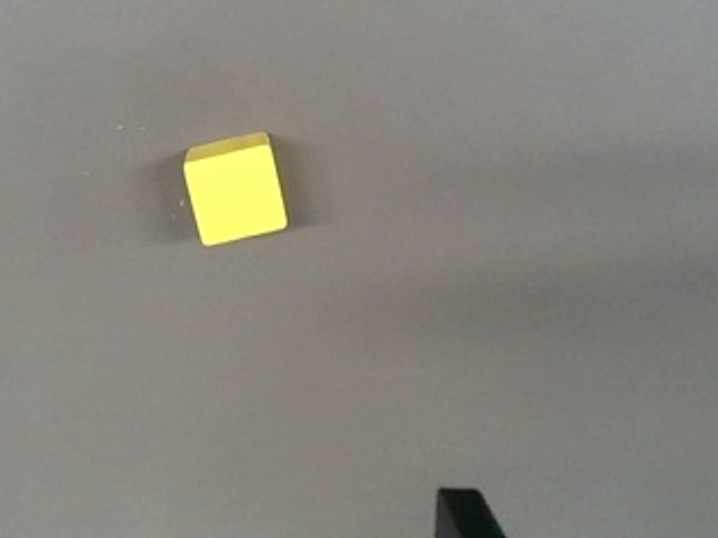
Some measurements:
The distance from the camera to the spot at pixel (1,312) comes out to 52.9 cm.
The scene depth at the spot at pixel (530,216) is 55.6 cm.
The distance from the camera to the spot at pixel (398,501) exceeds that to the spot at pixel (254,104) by 10.0 cm.
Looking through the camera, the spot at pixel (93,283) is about 53.1 cm away.
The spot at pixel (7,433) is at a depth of 55.6 cm.
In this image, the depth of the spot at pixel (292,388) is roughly 57.2 cm.
